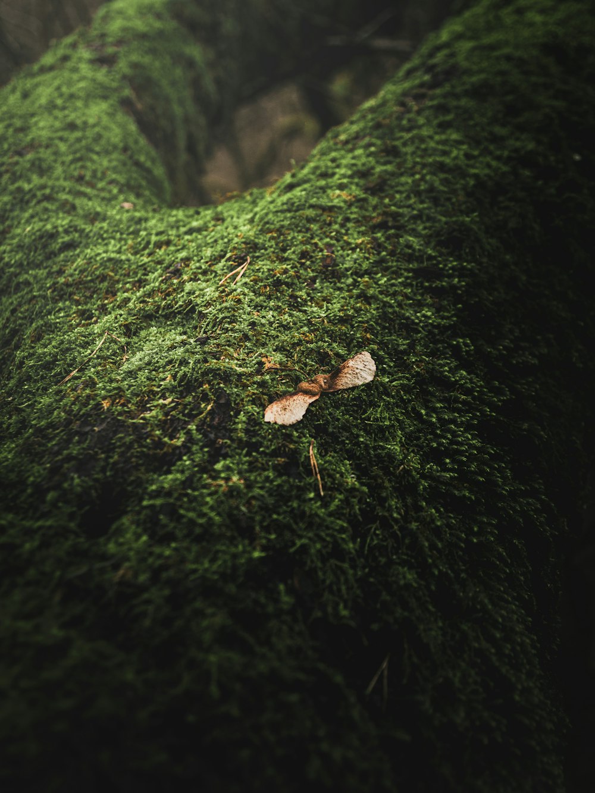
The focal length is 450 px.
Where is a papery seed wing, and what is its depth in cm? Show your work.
Location: (289, 407)
Edges: (264, 419), (319, 394)
Apparent span = √((319 − 264)² + (419 − 394)²) = 60 px
Actual span ≈ 3.1 cm
Depth = focal length × actual span ÷ apparent span = 450 × 3.1 ÷ 60 = 23.2 cm
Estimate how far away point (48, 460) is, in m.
0.222
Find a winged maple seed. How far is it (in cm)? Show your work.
Location: (319, 385)
Edges: (264, 419), (373, 360)
Apparent span = √((373 − 264)² + (419 − 360)²) = 124 px
Actual span ≈ 6.8 cm
Depth = focal length × actual span ÷ apparent span = 450 × 6.8 ÷ 124 = 24.7 cm
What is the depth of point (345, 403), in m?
0.248
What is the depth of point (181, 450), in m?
0.223
